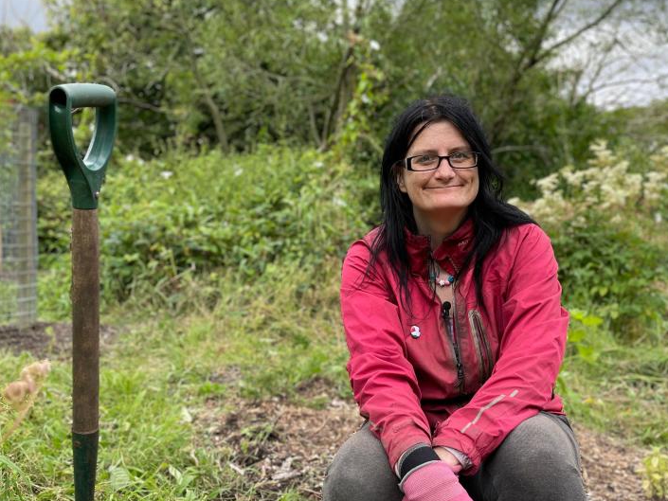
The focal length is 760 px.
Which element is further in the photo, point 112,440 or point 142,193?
point 142,193

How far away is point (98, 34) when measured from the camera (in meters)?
9.10

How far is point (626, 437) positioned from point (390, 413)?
6.29 ft

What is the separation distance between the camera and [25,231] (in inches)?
180

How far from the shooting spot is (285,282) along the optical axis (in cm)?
485

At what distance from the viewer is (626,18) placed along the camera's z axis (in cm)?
784

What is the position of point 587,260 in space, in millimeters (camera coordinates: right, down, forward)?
(1655, 68, 4903)

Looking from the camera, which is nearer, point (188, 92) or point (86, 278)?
point (86, 278)

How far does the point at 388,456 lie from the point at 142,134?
1016 cm

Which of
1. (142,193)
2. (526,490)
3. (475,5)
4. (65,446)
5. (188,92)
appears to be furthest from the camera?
(188,92)

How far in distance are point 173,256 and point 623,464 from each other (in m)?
3.54

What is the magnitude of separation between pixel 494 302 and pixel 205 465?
1.11 m

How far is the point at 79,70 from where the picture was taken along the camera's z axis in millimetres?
9355

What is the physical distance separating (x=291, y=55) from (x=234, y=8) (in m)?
0.72

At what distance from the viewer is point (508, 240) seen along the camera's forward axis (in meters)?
1.84

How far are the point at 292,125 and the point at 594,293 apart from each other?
4576mm

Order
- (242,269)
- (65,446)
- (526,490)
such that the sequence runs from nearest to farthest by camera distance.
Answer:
(526,490)
(65,446)
(242,269)

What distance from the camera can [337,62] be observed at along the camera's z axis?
7.96 m

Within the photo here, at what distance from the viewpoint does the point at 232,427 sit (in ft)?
9.17

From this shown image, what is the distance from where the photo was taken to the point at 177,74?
30.0 ft

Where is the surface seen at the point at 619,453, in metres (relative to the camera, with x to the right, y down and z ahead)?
(1.07, 0.76, 2.82)

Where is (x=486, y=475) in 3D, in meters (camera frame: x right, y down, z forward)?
(0.32, 0.48, 1.60)

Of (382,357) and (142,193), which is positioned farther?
(142,193)
